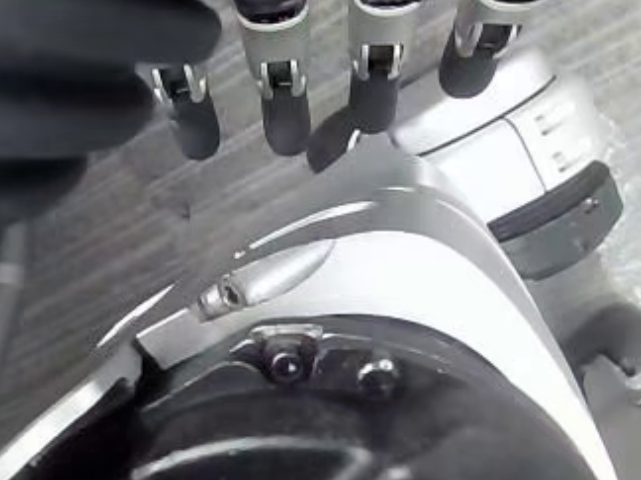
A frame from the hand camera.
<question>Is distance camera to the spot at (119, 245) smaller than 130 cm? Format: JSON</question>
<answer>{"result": true}</answer>
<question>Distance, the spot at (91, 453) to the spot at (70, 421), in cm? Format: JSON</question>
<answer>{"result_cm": 0.6}</answer>
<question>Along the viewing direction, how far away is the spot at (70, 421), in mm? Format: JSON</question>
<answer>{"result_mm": 74}</answer>
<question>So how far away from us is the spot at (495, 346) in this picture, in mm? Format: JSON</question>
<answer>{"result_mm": 110}</answer>
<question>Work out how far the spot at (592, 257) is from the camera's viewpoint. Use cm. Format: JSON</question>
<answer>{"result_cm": 59.8}</answer>
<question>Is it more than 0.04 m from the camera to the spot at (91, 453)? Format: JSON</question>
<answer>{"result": true}</answer>
